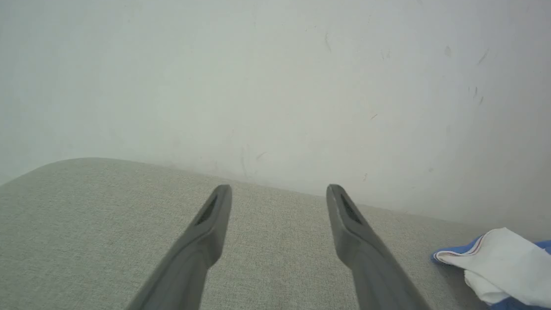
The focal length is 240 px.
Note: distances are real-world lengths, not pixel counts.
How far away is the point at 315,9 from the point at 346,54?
0.088 metres

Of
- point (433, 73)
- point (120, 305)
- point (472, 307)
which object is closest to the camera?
point (120, 305)

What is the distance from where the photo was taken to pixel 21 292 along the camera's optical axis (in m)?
0.179

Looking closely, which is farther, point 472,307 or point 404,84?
point 404,84

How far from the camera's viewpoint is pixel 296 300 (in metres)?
0.206

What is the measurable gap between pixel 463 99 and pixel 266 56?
0.363 meters

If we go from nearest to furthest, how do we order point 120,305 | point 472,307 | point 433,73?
point 120,305
point 472,307
point 433,73

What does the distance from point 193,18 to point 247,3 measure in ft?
0.310

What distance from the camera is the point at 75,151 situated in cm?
54.3

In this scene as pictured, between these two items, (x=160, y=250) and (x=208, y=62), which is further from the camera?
(x=208, y=62)

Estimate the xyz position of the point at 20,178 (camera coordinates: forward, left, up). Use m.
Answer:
(0.335, 0.351, -0.032)

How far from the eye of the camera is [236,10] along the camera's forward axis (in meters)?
0.401

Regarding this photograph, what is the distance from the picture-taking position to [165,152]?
0.528m

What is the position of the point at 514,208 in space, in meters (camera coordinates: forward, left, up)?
(0.500, -0.533, -0.120)

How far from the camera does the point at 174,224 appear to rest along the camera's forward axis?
0.898 feet

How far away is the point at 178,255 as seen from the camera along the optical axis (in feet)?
0.233

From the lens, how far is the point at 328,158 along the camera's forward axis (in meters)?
0.498

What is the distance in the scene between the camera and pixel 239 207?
32.3 centimetres

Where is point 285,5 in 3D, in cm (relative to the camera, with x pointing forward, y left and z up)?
(39.1, -1.6, 24.1)

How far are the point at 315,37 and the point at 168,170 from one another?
1.069 ft

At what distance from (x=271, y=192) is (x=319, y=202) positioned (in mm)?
76

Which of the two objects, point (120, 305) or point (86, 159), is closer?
point (120, 305)

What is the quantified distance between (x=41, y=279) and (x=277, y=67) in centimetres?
39.8
